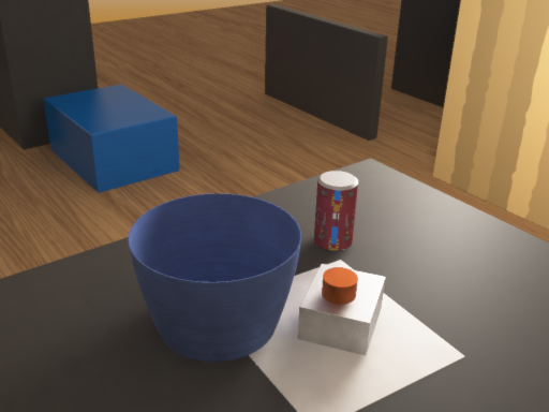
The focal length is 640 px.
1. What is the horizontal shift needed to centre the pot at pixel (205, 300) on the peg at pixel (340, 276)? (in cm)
roughly 17 cm
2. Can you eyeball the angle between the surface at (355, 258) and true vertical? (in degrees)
roughly 90 degrees
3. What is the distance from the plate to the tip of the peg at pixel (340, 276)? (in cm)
roughly 3 cm
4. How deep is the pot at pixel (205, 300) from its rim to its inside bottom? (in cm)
roughly 14 cm
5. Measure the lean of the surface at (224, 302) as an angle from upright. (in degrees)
roughly 8 degrees
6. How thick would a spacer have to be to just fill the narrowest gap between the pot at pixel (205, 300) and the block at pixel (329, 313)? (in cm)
roughly 2 cm
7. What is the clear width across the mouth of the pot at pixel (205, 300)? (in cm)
roughly 22 cm
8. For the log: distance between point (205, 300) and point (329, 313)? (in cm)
roughly 18 cm
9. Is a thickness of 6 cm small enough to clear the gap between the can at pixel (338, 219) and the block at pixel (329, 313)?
yep
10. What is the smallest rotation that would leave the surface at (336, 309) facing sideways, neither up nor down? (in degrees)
roughly 87 degrees
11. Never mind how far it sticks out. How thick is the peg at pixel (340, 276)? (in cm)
roughly 5 cm
